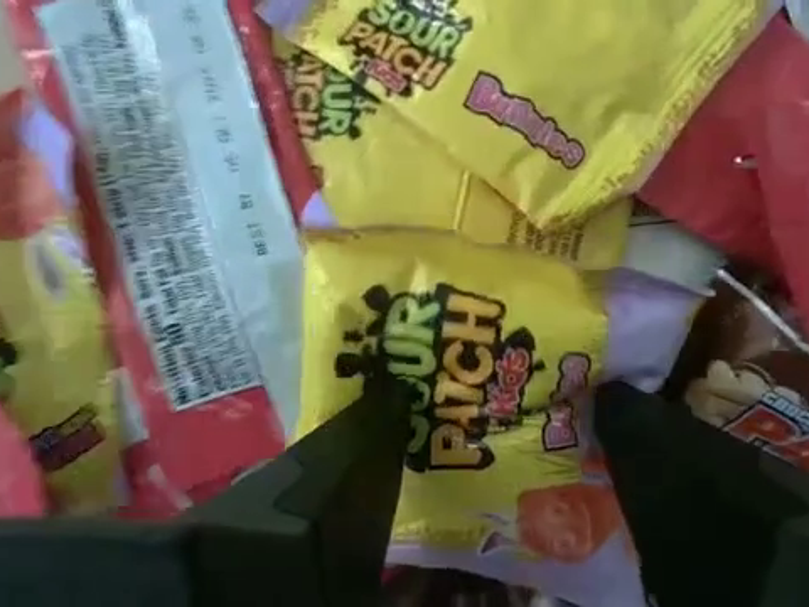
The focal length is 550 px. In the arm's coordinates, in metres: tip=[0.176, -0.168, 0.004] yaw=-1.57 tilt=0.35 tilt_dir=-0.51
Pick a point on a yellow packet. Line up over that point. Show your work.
Yellow packet: at (472, 388)
Spot straight below the gripper: (501, 404)
Gap right in the picture ~ -0.008 m
Gap up in the picture ~ 0.005 m
Picture right, in the arm's axes = (cos(yaw), sin(yaw)) = (cos(-1.57), sin(-1.57)) = (0.001, -1.000)
Picture up, in the arm's axes = (-sin(yaw), cos(yaw)) = (1.000, 0.001)
Move = gap right * picture right + gap up * picture up = -0.008 * (0.001, -1.000) + 0.005 * (1.000, 0.001) = (0.005, 0.008) m
Goal = tip + move = (0.176, -0.168) + (0.005, 0.008) = (0.181, -0.160) m
Distance to move = sqrt(0.005**2 + 0.008**2) = 0.009 m
Lined up already (within 0.02 m)? 0.009 < 0.02, so yes
